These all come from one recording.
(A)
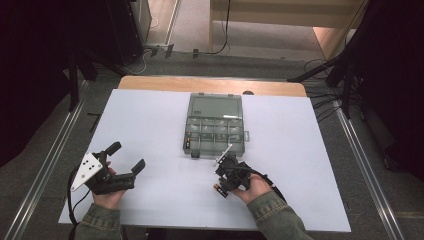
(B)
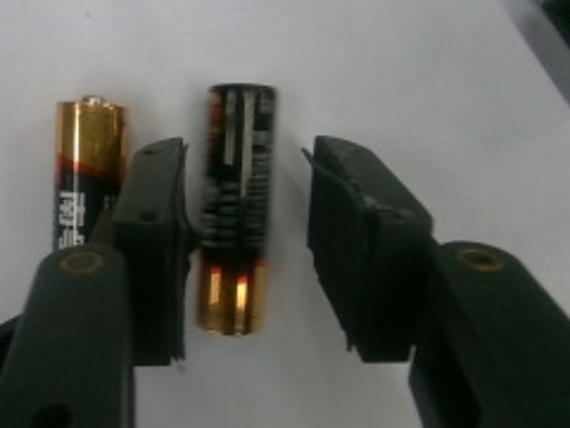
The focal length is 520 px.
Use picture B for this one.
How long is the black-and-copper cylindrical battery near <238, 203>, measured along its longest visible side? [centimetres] 5
